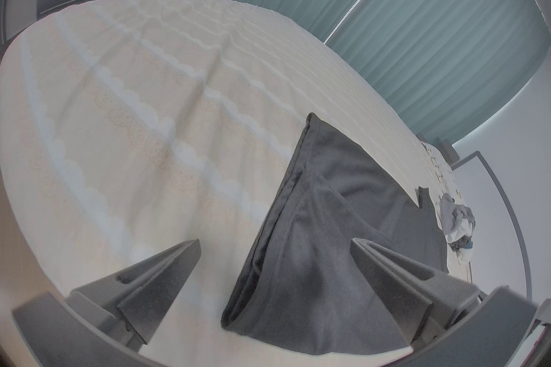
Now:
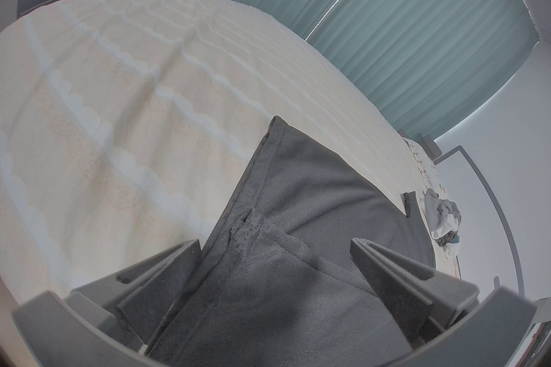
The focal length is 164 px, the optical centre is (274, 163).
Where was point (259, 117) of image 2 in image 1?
[292, 118]
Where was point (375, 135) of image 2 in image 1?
[394, 138]
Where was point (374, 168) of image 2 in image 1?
[391, 169]
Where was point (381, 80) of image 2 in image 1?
[400, 83]
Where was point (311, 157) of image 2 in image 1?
[336, 156]
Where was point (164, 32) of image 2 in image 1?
[201, 38]
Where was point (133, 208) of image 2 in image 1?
[196, 190]
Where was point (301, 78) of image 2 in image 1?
[325, 82]
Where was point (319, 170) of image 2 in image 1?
[343, 168]
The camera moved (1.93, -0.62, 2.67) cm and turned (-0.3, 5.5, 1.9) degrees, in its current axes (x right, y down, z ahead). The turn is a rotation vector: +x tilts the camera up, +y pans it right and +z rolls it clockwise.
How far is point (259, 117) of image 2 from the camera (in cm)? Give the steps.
Match in image 1: (292, 118)
Lens distortion: small
Without the rotation = (292, 118) rotated by (0.3, -5.5, -1.9) degrees = (275, 117)
Shift in x = 275 − 259 = 16 px
Pixels from centre = 275 − 274 = 1 px
Depth = (focal length × move right − pixels from centre × move ahead) / shift = (164 × 1.93 − 1 × 2.67) / 16 = (316.52 − 2.67) / 16 = 313.85 / 16 = 19.6 cm
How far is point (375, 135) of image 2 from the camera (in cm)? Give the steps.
Match in image 1: (394, 138)
Lens distortion: too large to triangulate
Depth by eye ≈ 52.6 cm
